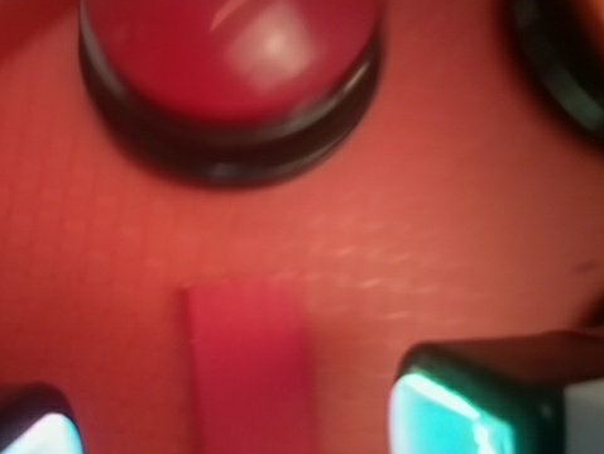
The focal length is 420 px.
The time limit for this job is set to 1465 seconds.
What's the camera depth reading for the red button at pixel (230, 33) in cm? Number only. 9.4
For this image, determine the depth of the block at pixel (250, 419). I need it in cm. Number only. 9.7
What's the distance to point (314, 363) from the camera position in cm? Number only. 11.3
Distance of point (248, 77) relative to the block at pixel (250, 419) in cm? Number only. 8.0
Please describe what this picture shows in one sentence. A blurry close view shows a glossy red dome with a black rim and a flat red rectangular piece on a reddish-orange textured surface, with part of another black-rimmed object at the upper right and dark gripper tips with bright, bluish faces at the lower edge.
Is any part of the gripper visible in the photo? Yes, parts of the gripper are visible along the lower edge of the photo.
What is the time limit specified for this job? 1465 seconds
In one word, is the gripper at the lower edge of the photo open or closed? Open
